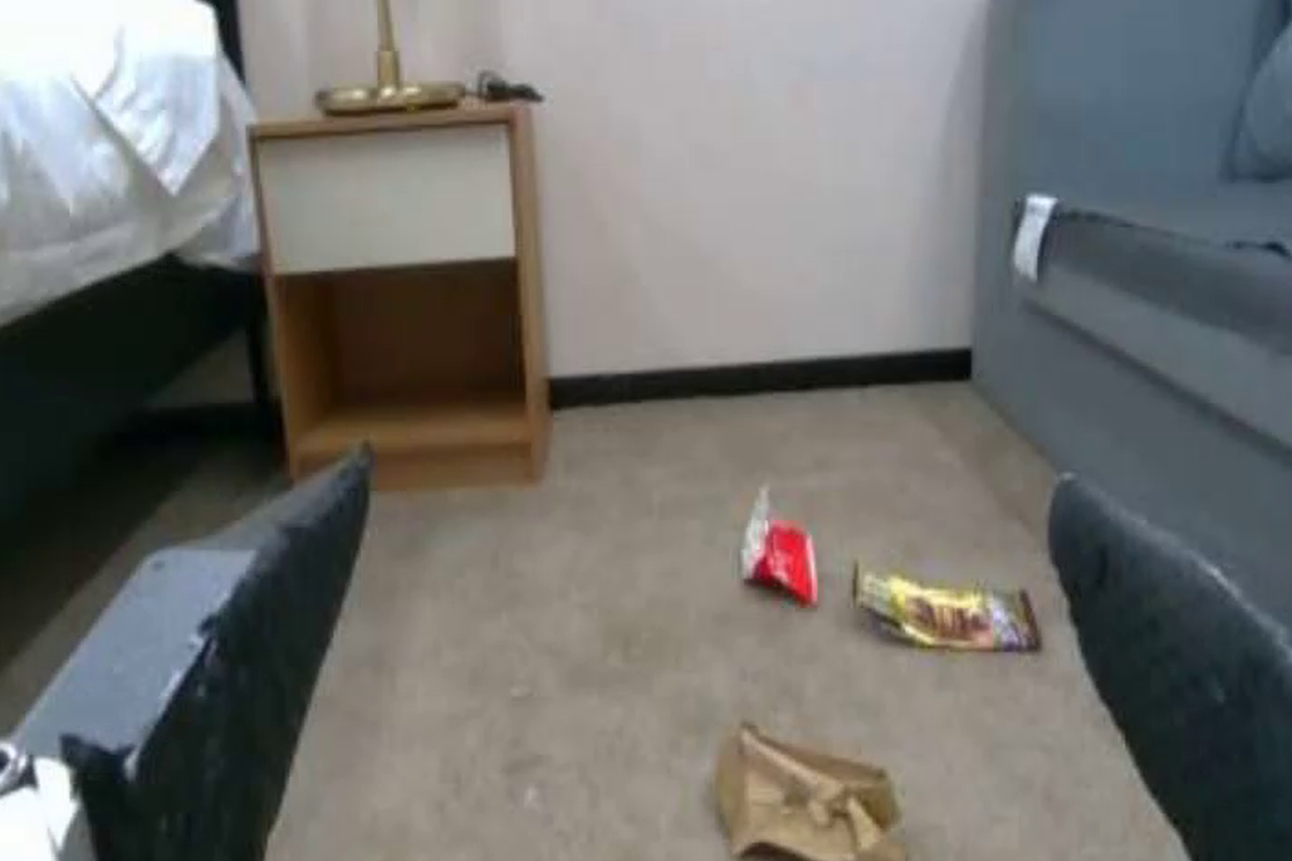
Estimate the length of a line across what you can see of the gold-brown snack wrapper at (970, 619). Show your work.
Real size ~ 20.5 cm
Endpoints: (855, 601), (1038, 630)
Apparent size = sqrt((1038 - 855)**2 + (630 - 601)**2) = 185 px
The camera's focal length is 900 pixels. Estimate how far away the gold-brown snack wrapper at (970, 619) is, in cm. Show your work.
Distance = focal length * real size / apparent size = 900 * 20.5 / 185 = 99.7 cm
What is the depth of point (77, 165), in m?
0.934
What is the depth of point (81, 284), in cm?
94.9
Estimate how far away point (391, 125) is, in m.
1.297
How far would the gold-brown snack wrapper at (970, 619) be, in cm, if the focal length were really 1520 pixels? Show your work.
Distance = focal length * real size / apparent size = 1520 * 20.5 / 185 = 168.4 cm
